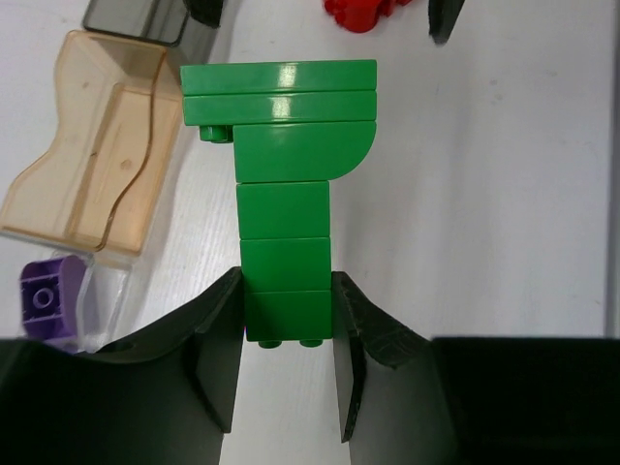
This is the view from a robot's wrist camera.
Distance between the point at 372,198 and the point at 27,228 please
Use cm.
approximately 26.7cm
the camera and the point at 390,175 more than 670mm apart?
nope
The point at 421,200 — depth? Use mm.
approximately 326mm
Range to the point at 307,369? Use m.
approximately 0.304m
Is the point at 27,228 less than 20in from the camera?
yep
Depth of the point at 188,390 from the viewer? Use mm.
approximately 77mm
